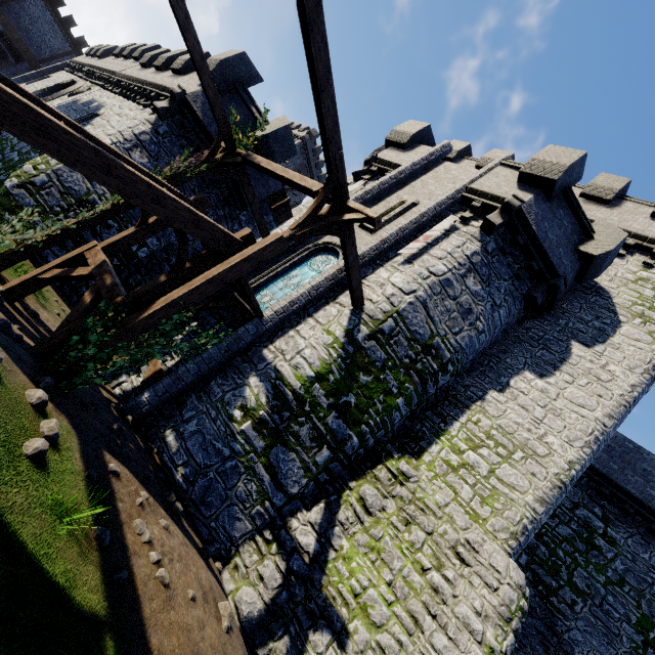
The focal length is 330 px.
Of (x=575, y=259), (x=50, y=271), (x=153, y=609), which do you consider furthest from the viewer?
(x=575, y=259)

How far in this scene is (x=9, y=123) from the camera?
463 centimetres

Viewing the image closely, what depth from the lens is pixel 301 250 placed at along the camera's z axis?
1246cm

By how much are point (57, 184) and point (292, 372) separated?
1192cm

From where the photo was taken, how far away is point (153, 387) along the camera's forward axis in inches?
350

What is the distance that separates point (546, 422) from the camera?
10297 mm

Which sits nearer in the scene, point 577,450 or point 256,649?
point 256,649

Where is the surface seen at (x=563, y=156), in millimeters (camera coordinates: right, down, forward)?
(8362, -6077, 11609)

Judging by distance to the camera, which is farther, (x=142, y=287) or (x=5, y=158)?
(x=5, y=158)

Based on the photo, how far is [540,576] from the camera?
14.1 m

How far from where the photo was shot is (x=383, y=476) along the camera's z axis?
9492mm

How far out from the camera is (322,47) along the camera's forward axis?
18.1 ft

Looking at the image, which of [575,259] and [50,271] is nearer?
[50,271]

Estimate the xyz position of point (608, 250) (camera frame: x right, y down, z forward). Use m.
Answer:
(9.98, -2.74, 11.63)

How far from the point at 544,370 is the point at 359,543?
330 inches

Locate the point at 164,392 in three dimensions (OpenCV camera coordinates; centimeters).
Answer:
(-442, 176, 888)

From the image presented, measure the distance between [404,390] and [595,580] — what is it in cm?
1299

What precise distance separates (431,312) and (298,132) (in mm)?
60963

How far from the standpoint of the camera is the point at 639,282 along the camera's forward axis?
13.0 metres

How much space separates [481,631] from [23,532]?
27.5 feet

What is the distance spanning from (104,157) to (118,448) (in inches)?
207

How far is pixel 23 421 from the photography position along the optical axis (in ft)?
13.6

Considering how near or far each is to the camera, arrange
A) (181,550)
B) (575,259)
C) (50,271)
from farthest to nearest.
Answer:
(575,259), (50,271), (181,550)
